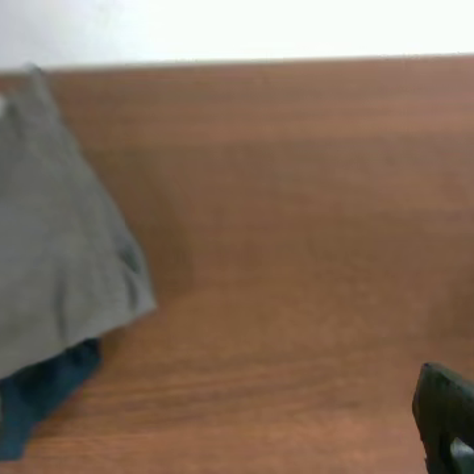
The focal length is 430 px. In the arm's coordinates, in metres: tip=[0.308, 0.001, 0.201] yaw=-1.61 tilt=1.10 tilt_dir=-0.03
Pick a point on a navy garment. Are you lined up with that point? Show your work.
Navy garment: at (41, 386)
Going straight down, the gripper lands: below the image
Gap right in the image ~ -0.107 m
Gap up in the image ~ 0.057 m
Image right, in the arm's axes = (cos(yaw), sin(yaw)) = (cos(-1.61), sin(-1.61)) = (-0.039, -0.999)
Image up, in the arm's axes = (-sin(yaw), cos(yaw)) = (0.999, -0.039)
Move = gap right * image right + gap up * image up = -0.107 * (-0.039, -0.999) + 0.057 * (0.999, -0.039) = (0.061, 0.105) m
Target = tip + move = (0.308, 0.001) + (0.061, 0.105) = (0.369, 0.106) m
Length of the move = sqrt(0.061**2 + 0.105**2) = 0.121 m
Lined up (within 0.02 m)? 0.121 >= 0.02, so no
